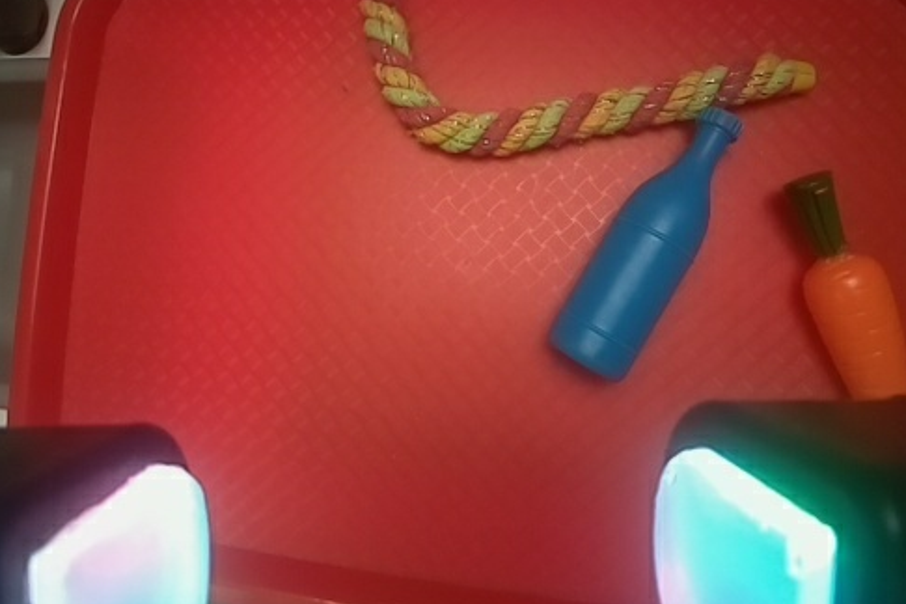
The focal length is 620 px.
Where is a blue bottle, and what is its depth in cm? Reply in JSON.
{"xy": [642, 258], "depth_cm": 22.0}
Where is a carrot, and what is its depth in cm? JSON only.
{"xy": [852, 310], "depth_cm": 21.1}
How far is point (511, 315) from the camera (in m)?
0.250
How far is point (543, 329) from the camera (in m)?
0.248
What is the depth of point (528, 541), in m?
0.241
